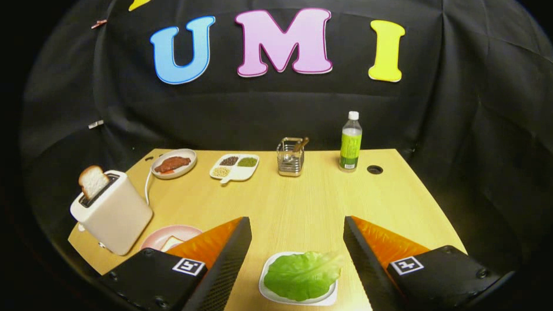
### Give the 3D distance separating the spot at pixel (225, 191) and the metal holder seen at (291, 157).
about 233 mm

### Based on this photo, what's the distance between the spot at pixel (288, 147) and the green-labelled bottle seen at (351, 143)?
about 218 mm

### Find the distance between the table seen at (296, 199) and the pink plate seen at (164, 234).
about 366 mm

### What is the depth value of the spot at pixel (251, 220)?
about 455 mm

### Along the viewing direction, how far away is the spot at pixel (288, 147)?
about 659 mm

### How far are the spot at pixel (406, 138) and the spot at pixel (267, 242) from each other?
about 851 mm

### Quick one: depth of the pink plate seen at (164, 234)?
about 368 mm

